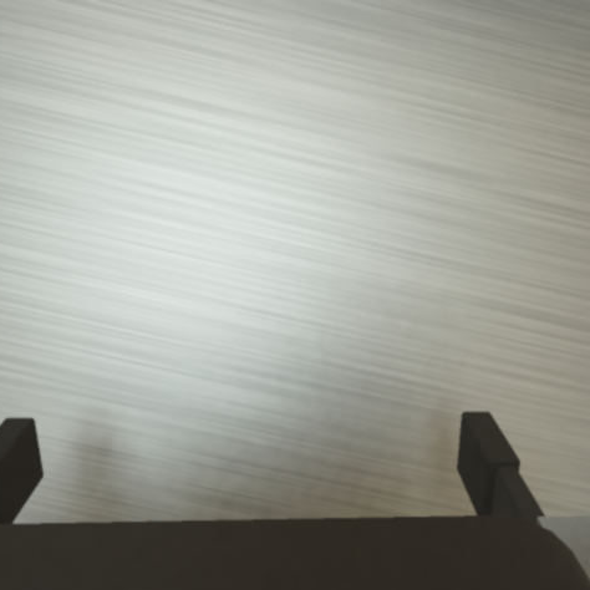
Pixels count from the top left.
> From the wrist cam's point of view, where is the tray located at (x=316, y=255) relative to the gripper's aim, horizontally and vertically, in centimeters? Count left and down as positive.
-1.6, -2.9
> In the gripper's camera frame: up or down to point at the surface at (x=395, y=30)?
up
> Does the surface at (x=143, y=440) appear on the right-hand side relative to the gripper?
No.
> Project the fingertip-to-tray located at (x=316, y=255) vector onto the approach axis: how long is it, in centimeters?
4.9
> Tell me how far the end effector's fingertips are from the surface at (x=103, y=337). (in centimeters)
5.8
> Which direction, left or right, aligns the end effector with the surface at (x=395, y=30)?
right
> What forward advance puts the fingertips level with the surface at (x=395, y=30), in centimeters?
7.2
